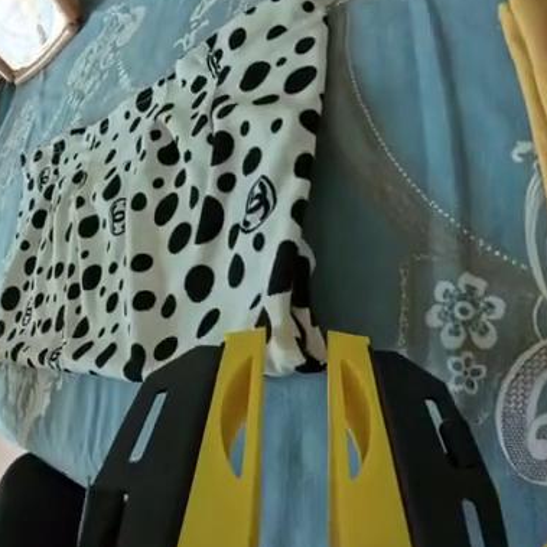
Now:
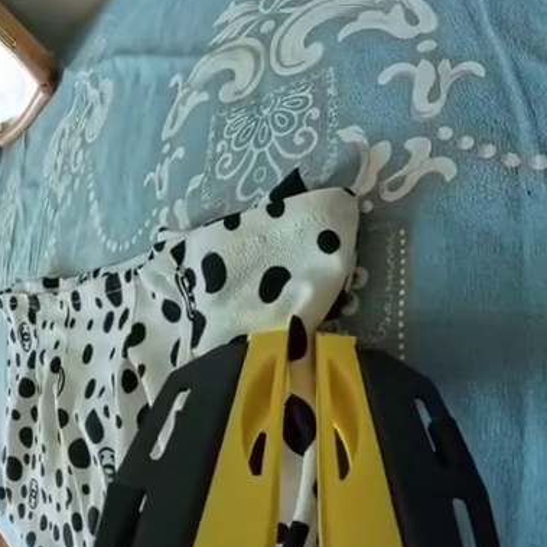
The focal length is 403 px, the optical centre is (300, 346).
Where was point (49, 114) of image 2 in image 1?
[74, 47]
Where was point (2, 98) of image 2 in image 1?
[24, 43]
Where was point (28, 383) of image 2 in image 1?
[41, 213]
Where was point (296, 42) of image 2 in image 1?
out of view
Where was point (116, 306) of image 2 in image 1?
[144, 110]
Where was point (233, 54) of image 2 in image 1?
out of view
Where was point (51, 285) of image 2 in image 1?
[77, 132]
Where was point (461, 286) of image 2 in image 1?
[377, 22]
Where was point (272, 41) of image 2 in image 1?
out of view
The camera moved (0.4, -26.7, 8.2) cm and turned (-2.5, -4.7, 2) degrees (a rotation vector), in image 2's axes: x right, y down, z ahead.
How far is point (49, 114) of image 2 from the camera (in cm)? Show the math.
Same point in image 1: (74, 47)
Lens distortion: too large to triangulate
Depth by eye ≈ 66.9 cm
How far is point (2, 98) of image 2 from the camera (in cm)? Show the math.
Same point in image 1: (24, 43)
Lens distortion: too large to triangulate
Depth by eye ≈ 73.9 cm
